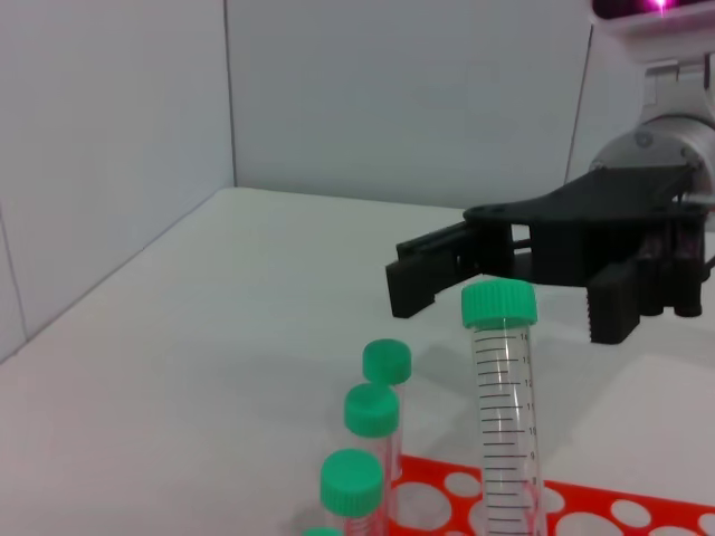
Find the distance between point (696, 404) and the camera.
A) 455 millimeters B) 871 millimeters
A
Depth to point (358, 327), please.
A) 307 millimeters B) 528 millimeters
B
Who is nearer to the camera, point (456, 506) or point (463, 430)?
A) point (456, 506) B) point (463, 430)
A
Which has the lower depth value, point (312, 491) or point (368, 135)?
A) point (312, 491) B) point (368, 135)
A
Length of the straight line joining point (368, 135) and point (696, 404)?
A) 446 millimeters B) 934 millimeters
A
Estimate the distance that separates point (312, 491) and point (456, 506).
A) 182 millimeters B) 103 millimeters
B
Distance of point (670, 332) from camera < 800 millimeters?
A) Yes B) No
A
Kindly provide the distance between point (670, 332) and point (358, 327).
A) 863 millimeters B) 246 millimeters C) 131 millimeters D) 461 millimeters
B
